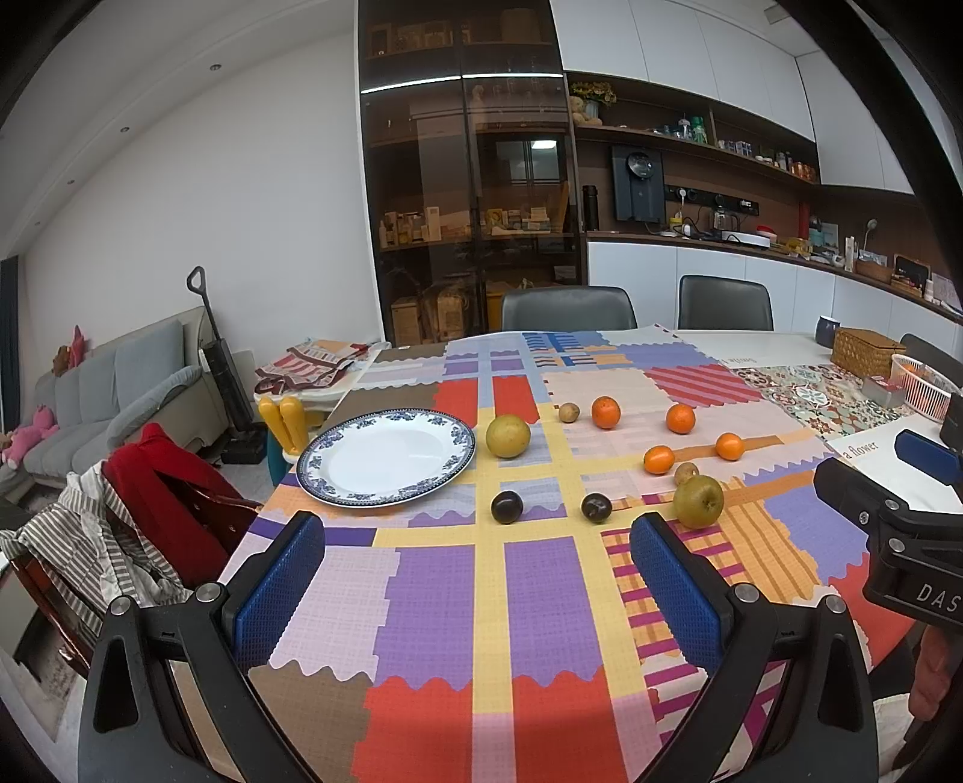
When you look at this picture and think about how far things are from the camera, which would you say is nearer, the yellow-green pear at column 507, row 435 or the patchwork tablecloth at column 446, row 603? patchwork tablecloth
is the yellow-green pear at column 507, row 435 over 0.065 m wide nope
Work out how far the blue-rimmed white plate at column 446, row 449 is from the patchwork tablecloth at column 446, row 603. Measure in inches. 8.1
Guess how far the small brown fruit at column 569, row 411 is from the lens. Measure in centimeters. 46.9
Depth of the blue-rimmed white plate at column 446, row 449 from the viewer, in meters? 0.431
